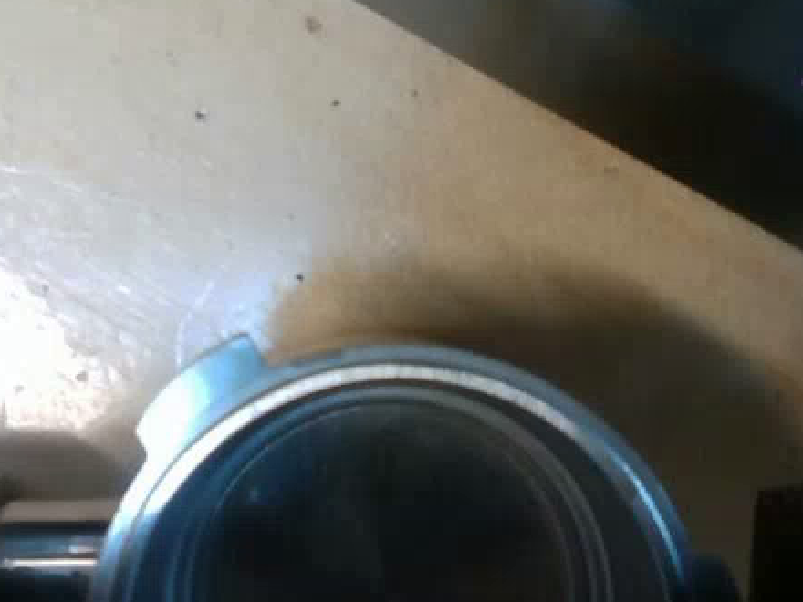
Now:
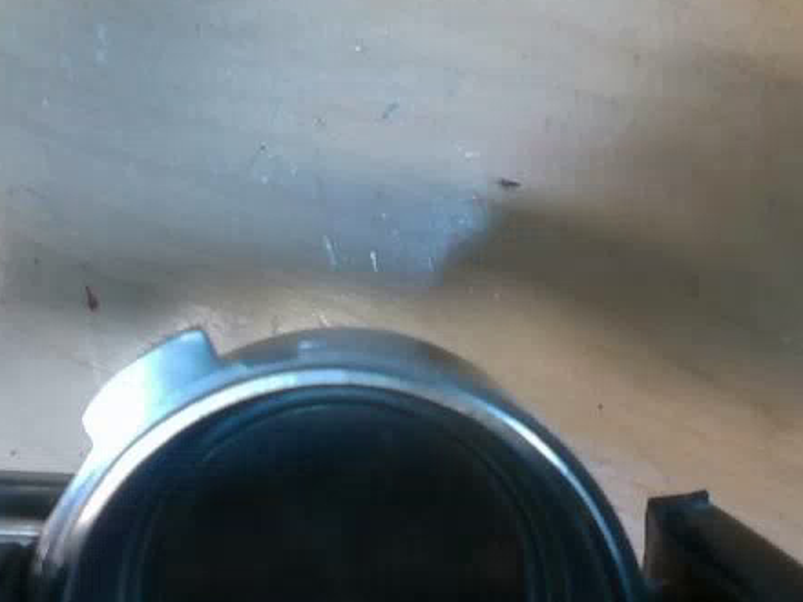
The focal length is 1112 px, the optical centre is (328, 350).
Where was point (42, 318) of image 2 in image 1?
out of view
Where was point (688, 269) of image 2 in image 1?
out of view
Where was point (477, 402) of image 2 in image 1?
moved
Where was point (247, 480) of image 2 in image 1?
moved
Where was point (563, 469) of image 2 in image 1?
on the gripper
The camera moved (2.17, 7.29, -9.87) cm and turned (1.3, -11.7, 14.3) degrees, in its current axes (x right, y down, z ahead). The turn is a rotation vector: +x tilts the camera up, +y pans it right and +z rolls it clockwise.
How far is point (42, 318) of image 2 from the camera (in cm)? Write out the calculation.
Match in image 1: out of view, so can't triangulate
Depth ~ 27.2 cm
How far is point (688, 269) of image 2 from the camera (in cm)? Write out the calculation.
Match in image 1: out of view, so can't triangulate
Depth ~ 23.1 cm
